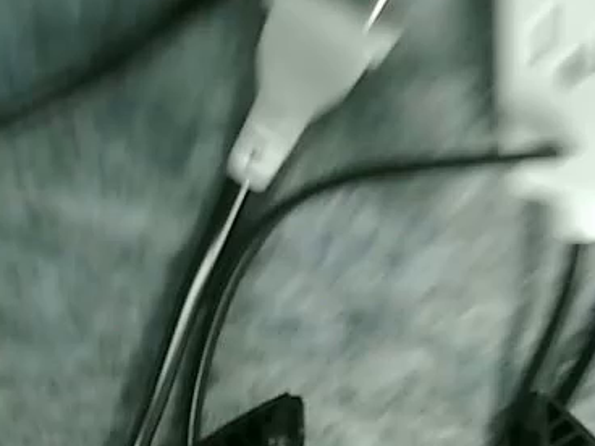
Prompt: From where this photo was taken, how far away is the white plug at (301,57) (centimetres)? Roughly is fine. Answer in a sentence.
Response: From where the picture was taken, the white plug at (301,57) is about 14 cm away.

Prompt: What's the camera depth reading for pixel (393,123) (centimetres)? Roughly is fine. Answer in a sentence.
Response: The distance between the lens and pixel (393,123) is 14 cm.

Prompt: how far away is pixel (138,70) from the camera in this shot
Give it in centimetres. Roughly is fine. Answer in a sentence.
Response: From where the picture was taken, pixel (138,70) is about 15 cm away.

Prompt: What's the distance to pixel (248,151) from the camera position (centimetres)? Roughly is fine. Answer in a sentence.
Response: The range from the camera to pixel (248,151) is 15 cm.

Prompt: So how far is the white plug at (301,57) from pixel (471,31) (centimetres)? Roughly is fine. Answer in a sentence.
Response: Pixel (471,31) lies at a distance from the white plug at (301,57) of about 3 cm.

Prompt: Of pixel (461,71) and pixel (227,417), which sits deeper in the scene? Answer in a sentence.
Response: Of pixel (461,71) and pixel (227,417), the one farther from the camera is pixel (227,417).

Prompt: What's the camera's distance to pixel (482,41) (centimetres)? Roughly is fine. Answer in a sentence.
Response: The camera depth at pixel (482,41) is 14 cm.

